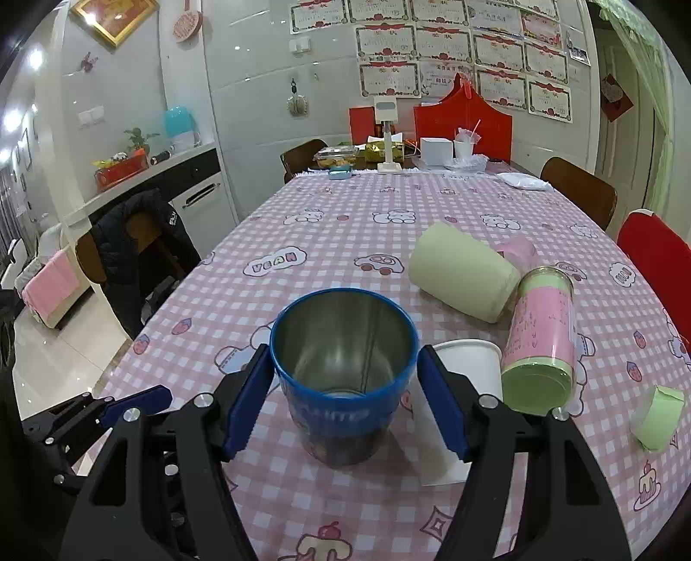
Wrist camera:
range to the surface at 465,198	536 millimeters
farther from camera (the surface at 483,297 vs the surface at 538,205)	The surface at 538,205
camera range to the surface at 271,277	357 millimeters
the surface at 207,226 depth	1305 millimeters
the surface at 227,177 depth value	1394 millimeters
